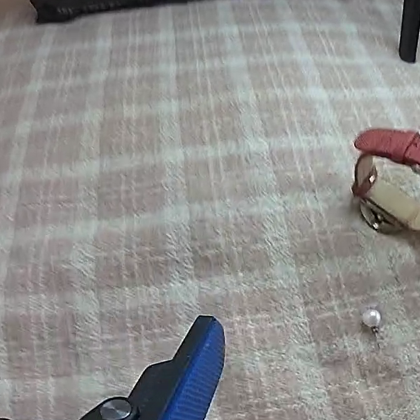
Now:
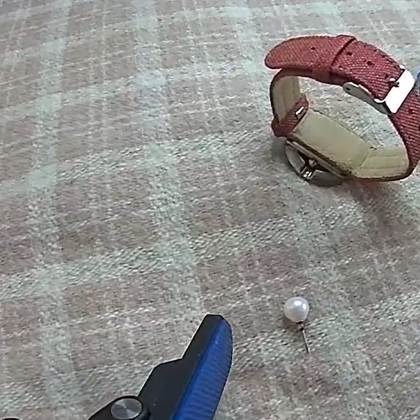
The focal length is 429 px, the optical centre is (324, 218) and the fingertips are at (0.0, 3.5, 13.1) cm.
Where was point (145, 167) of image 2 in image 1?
[259, 213]
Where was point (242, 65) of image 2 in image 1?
[324, 139]
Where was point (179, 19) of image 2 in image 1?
[272, 95]
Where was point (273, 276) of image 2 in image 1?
[354, 296]
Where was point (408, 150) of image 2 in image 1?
out of view
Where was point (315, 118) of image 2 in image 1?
[381, 184]
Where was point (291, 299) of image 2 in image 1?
[367, 311]
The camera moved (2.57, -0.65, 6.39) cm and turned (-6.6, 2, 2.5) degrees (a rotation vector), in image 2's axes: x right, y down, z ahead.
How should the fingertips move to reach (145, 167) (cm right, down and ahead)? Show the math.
Match in image 1: (259, 213)
Lens distortion: too large to triangulate
Depth ~ 15.1 cm
Right of the camera ~ -6.8 cm
Down from the camera ~ -1.9 cm
From the fingertips = (right, down, depth) - fingertips = (-6.8, -1.9, 15.1) - (0.0, 3.5, 13.1) = (-6.8, -5.4, 2.0) cm
Between the fingers? no
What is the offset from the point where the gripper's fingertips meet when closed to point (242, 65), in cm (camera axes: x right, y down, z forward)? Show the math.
Match in image 1: (324, 139)
Lens distortion: too large to triangulate
Depth ~ 18.2 cm
Right of the camera ~ -3.7 cm
Down from the camera ~ -6.9 cm
From the fingertips = (right, down, depth) - fingertips = (-3.7, -6.9, 18.2) - (0.0, 3.5, 13.1) = (-3.7, -10.4, 5.1) cm
Between the fingers? no
